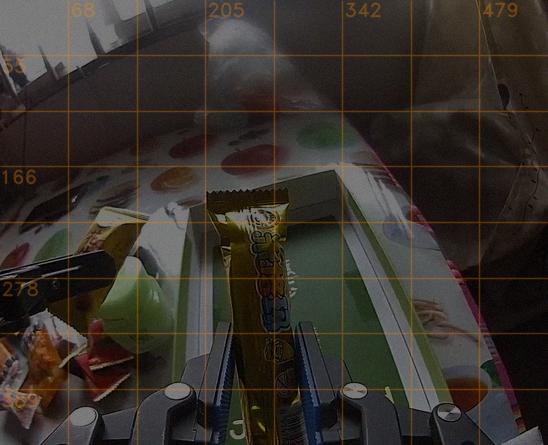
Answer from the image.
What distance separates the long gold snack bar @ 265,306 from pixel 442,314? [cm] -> roughly 15.2 centimeters
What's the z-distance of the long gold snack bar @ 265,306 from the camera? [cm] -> Roughly 10.5 centimeters.
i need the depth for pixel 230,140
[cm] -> Pixel 230,140 sits about 50.0 centimeters away.
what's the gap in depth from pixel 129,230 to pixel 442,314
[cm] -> Just about 2.9 centimeters.
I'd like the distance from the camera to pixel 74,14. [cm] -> 47.8 centimeters.
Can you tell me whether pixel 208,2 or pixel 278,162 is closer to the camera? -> Should be pixel 278,162.
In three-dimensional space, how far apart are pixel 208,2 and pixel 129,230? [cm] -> About 60.1 centimeters, straight-line.
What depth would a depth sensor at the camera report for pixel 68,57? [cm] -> I'd estimate 53.8 centimeters.
